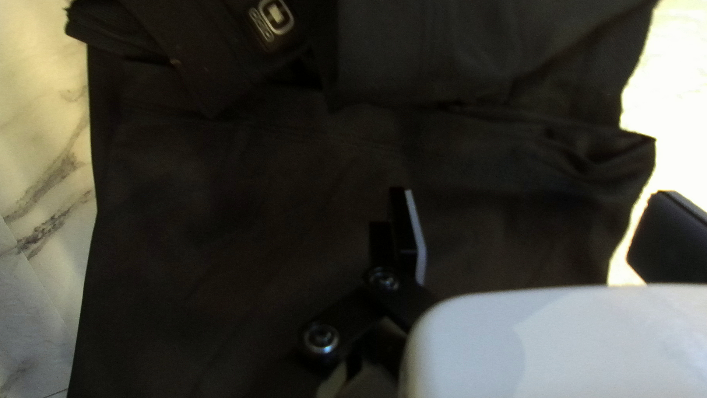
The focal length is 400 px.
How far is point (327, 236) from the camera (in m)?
0.193
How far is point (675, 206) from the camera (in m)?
0.129
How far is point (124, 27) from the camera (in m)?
0.198
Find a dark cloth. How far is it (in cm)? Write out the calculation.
Pixel: (241, 192)
Edge pixels: (97, 199), (636, 199)
Size in pixels = 636 - 97 = 539 px
Physical size ≈ 27.1 cm
Depth = focal length · physical size / size in pixels = 400 · 27.1 / 539 = 20.1 cm
